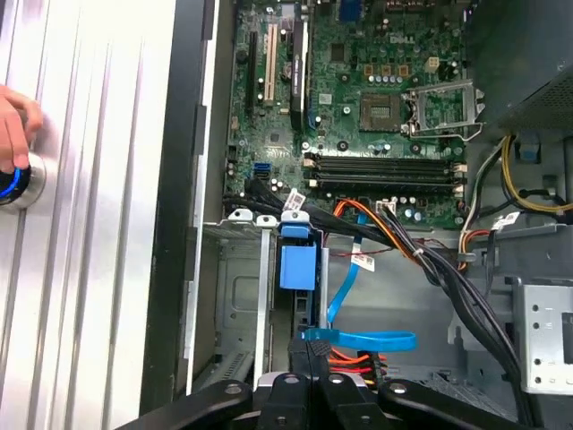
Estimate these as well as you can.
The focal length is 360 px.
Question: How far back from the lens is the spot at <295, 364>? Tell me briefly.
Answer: The spot at <295, 364> appears at a camera distance of 5.5 in.

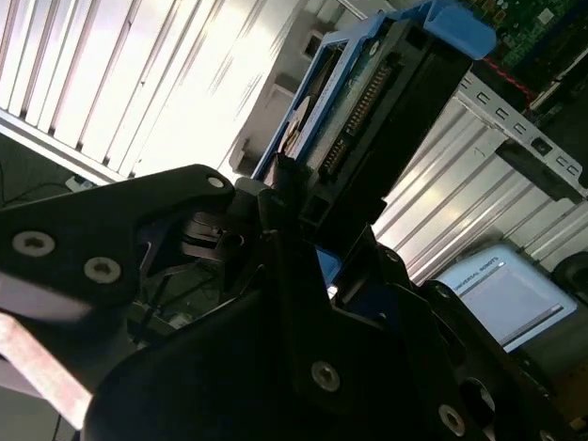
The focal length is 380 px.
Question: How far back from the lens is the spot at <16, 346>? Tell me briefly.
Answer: The spot at <16, 346> appears at a camera distance of 2.5 in.

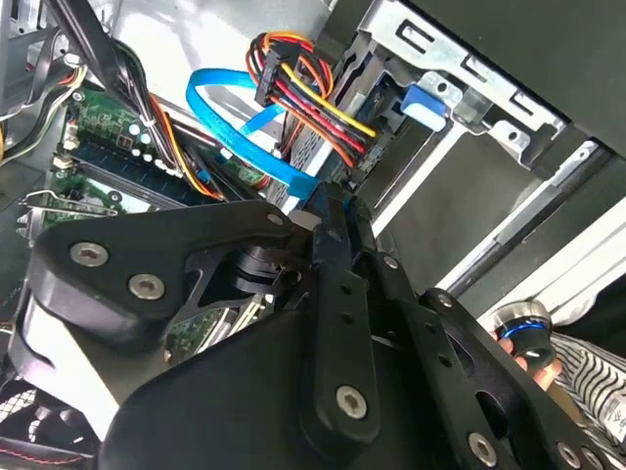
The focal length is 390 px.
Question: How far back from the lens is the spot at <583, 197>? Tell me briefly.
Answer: The spot at <583, 197> appears at a camera distance of 5.8 in.

